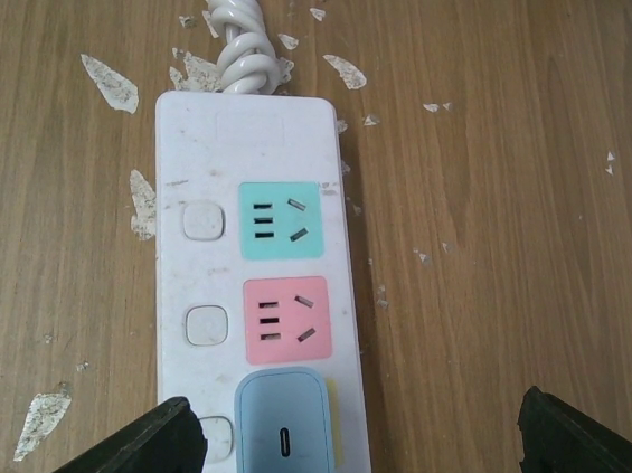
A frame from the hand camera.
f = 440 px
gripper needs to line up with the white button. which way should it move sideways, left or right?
Left
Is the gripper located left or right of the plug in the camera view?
Right
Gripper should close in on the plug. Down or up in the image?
Down
